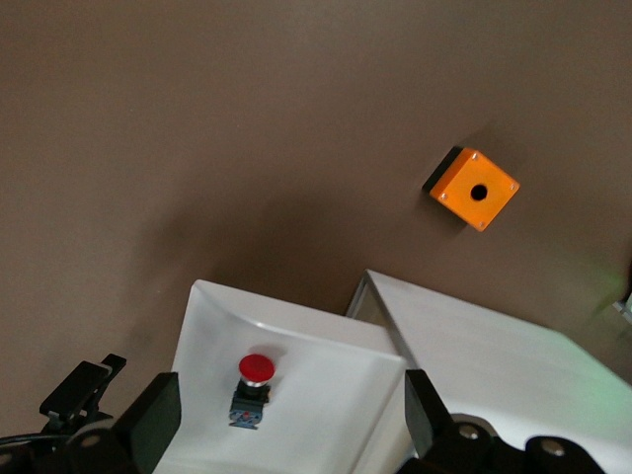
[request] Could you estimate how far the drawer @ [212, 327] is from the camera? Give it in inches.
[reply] 15.9 in
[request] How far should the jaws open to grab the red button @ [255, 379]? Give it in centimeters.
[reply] 3.8 cm
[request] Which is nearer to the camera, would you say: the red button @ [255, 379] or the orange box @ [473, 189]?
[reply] The red button
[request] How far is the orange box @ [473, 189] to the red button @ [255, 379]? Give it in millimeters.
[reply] 345 mm
